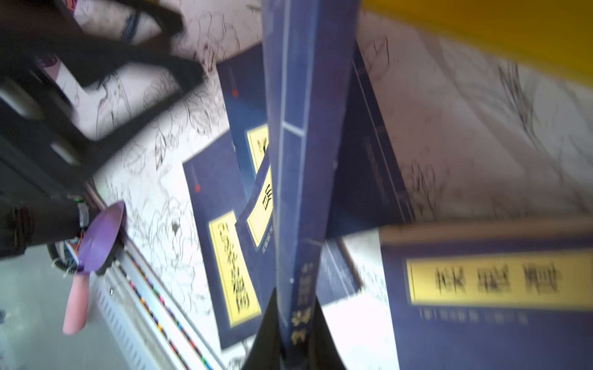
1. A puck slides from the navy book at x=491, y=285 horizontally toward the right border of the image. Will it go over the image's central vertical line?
No
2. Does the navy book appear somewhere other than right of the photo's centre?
No
